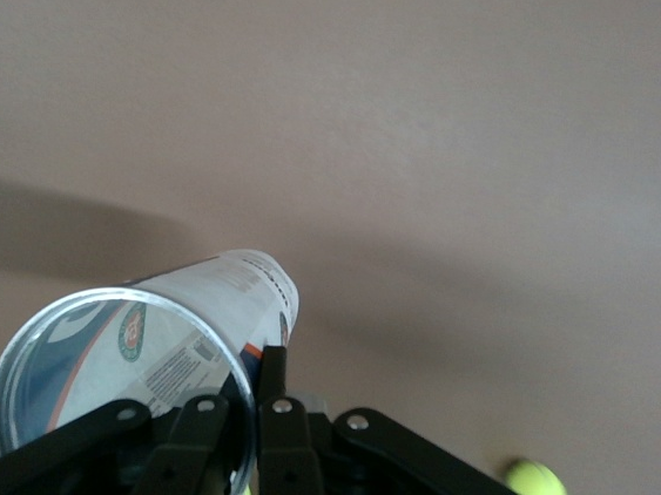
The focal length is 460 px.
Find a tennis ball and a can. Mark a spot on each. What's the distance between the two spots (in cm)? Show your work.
Tennis ball: pixel (528, 477), depth ≈ 61.3 cm
Can: pixel (161, 339), depth ≈ 20.9 cm
Gap in the image plane ≈ 48.6 cm
Depth gap = 61.3 − 20.9 = 40.4 cm
Straight-line distance = √(gap in the image plane² + depth gap²) = √(48.6² + 40.4²) = 63.2 cm
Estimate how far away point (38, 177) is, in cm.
41.1
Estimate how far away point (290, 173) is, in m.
0.469
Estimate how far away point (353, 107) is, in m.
0.470
